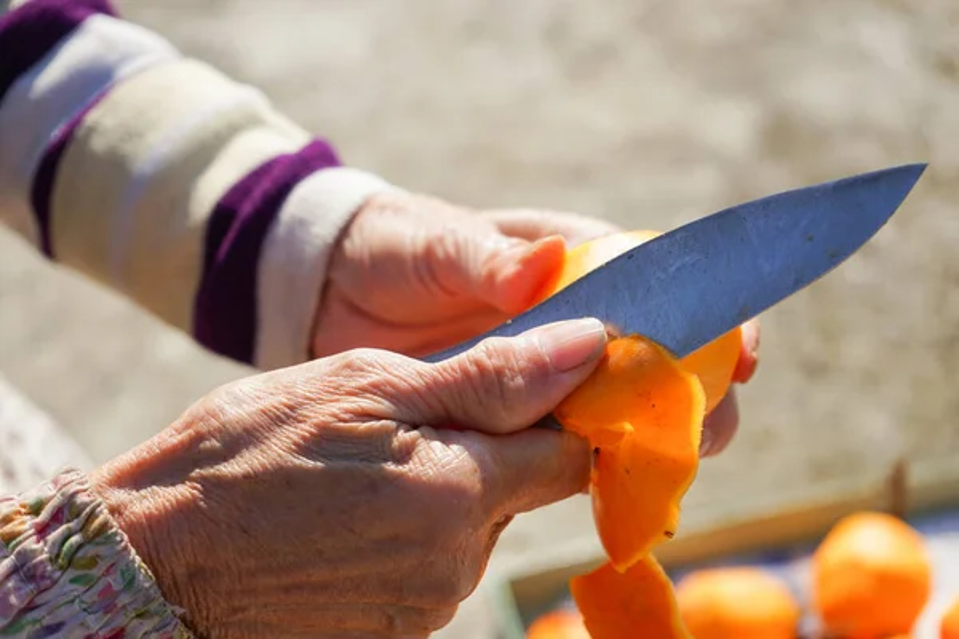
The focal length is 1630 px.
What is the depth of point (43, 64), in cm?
66.0
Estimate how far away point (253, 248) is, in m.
0.66
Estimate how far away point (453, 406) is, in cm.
52.0
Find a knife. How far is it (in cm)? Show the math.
Location: (723, 264)
Endpoints: (425, 360), (924, 168)
Size in the image = sqrt((924 - 425)^2 + (360 - 168)^2) = 535 px
Real size ≈ 17.4 cm
Distance from the camera = focal length * real size / size in the image = 1630 * 17.4 / 535 = 53.0 cm
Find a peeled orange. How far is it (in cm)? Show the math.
Location: (696, 363)
Endpoints: (580, 245), (731, 377)
Size in the image = sqrt((731 - 580)^2 + (377 - 245)^2) = 201 px
Real size ≈ 7.1 cm
Distance from the camera = focal length * real size / size in the image = 1630 * 7.1 / 201 = 57.6 cm
